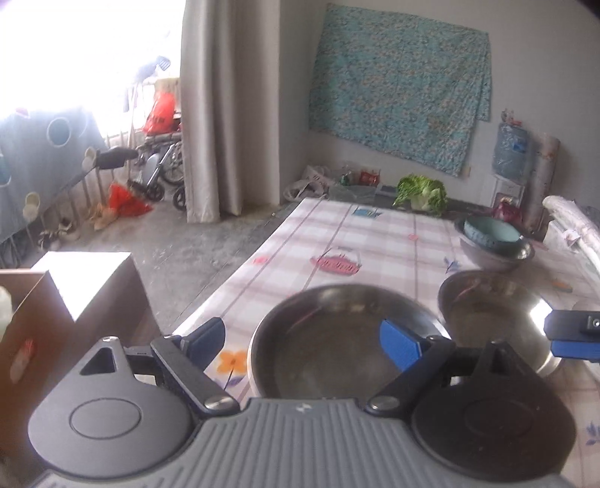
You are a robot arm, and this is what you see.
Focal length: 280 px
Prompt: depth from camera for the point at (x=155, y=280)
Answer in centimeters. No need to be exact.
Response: Its depth is about 114 cm.

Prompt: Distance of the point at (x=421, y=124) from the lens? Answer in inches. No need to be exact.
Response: 70 in or so.

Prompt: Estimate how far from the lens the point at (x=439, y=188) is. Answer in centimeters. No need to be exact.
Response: Looks like 68 cm.

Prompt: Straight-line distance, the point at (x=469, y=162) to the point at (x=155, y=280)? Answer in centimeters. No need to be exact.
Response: Roughly 221 cm in a straight line.

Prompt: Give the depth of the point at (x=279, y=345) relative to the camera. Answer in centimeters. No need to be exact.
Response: Estimated at 26 cm.

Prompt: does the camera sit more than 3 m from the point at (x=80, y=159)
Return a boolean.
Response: false

